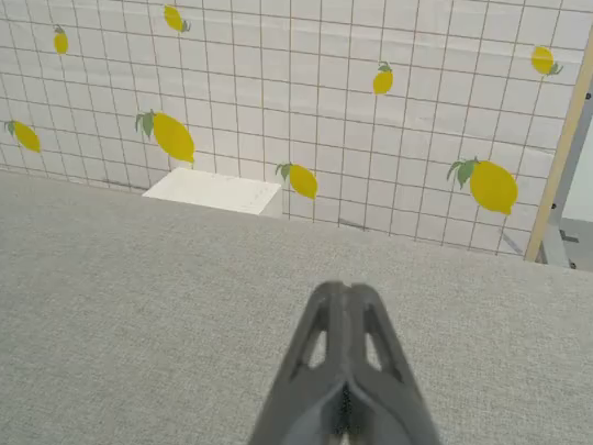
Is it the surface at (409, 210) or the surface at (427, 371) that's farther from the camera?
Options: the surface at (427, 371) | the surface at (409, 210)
the surface at (409, 210)

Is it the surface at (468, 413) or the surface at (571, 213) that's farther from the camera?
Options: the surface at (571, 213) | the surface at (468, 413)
the surface at (571, 213)

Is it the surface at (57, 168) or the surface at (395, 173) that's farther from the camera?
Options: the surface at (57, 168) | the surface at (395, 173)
the surface at (57, 168)

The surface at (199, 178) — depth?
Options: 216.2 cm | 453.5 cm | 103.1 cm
103.1 cm

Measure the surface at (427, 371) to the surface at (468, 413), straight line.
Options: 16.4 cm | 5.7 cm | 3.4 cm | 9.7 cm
3.4 cm

